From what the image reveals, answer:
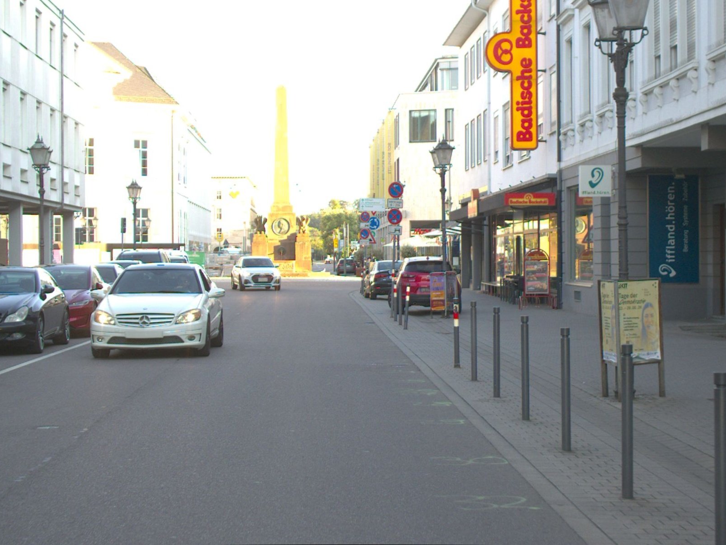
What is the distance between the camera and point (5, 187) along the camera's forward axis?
5080cm

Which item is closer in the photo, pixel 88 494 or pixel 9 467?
pixel 88 494

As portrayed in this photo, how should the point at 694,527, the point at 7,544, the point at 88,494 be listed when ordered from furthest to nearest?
the point at 88,494
the point at 694,527
the point at 7,544

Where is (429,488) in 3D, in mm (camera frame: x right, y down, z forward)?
(431, 1401, 10146)

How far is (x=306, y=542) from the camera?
322 inches

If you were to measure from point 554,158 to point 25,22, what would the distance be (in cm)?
1950

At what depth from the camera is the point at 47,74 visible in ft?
190

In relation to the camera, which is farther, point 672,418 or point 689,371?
point 689,371

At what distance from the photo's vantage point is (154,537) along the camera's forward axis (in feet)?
27.3

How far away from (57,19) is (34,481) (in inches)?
2047

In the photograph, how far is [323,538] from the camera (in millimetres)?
8431

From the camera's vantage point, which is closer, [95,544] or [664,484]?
[95,544]

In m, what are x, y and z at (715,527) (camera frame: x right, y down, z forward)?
(2.02, 1.45, 8.96)

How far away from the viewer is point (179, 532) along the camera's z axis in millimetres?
8476

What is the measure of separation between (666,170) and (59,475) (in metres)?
26.0

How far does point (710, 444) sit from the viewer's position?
12.8 meters

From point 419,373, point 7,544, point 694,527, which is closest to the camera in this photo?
point 7,544

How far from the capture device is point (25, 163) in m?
53.9

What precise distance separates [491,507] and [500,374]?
1049cm

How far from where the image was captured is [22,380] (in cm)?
1873

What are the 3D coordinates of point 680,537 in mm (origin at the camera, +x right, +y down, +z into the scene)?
(1770, 1468, 8693)

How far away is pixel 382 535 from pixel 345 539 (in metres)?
0.24

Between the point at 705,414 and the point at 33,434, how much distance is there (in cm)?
641
